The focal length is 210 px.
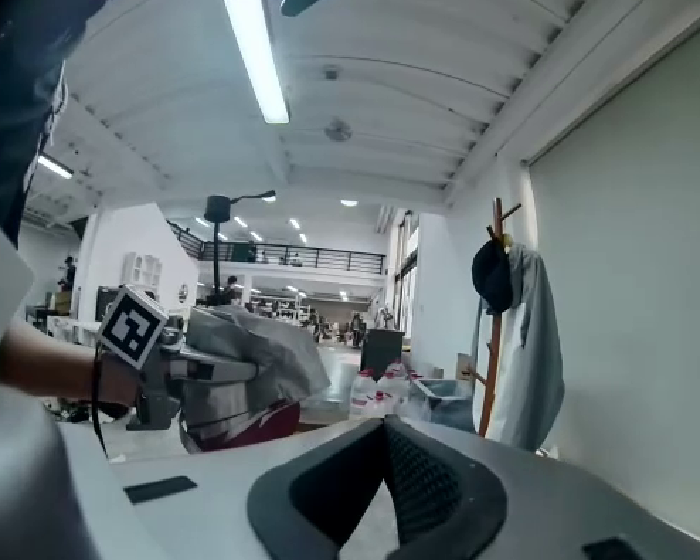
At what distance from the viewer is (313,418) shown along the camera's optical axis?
186.2 cm

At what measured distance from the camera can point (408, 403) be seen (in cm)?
140.8

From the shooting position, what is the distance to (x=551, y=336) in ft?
1.201

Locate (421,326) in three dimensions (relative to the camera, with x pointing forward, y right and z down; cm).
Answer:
(299.1, 105.5, 68.6)

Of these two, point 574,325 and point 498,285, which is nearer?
point 498,285

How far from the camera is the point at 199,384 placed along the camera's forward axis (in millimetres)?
222

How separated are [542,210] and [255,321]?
5.960ft

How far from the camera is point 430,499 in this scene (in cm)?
5.1

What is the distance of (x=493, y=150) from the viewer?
4.863 ft

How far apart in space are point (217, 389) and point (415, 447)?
268 millimetres

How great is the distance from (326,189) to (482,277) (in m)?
2.257

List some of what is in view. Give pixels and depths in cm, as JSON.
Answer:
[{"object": "coat rack", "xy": [492, 352], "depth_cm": 58.1}]

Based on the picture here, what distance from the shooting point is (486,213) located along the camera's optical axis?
1639 millimetres

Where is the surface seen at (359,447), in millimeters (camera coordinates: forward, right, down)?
(76, 2, 72)

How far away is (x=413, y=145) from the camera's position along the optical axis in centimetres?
190.1

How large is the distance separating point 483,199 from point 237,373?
2.174 meters

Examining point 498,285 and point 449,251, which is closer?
point 498,285

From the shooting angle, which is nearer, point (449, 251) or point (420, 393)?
point (420, 393)
